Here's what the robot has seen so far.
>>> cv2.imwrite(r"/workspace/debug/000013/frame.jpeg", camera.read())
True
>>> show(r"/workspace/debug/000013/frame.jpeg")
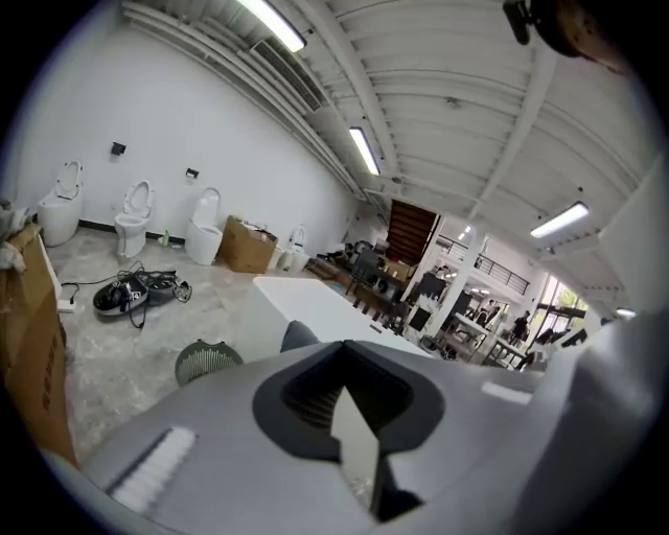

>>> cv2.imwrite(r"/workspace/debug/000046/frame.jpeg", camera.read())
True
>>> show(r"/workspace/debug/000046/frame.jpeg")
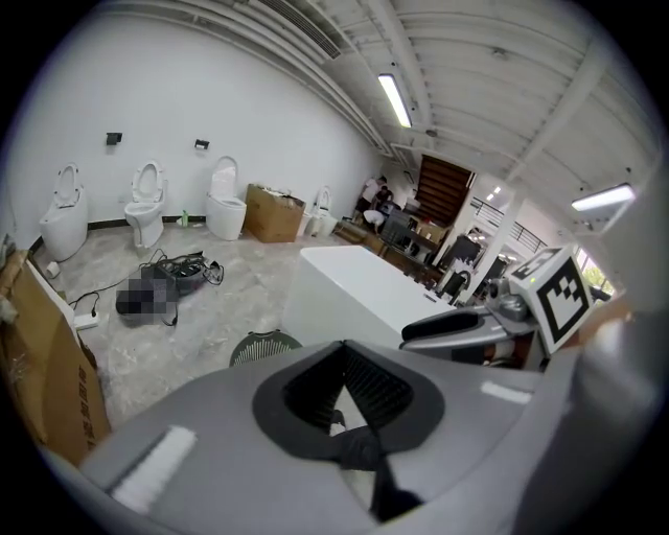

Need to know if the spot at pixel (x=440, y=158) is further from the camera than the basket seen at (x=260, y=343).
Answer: yes
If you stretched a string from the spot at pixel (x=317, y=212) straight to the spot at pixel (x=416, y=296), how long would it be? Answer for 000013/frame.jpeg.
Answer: around 3.20 m
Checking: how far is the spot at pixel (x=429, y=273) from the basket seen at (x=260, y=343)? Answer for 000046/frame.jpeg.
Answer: around 3.41 m
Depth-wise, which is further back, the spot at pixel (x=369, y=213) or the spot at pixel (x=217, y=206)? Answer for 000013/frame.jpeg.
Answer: the spot at pixel (x=369, y=213)
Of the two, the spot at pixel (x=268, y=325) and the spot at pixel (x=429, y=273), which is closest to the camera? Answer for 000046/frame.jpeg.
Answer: the spot at pixel (x=268, y=325)
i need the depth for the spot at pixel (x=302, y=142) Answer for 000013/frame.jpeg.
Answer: around 2.51 m
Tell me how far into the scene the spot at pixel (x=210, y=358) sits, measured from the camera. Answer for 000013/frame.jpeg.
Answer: around 0.62 m
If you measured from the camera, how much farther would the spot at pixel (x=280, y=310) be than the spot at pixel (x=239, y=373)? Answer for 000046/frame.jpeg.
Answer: around 1.08 m
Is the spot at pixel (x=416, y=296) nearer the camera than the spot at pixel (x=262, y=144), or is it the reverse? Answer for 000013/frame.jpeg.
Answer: the spot at pixel (x=262, y=144)
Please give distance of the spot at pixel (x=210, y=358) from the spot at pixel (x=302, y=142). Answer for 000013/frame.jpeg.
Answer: around 3.40 m
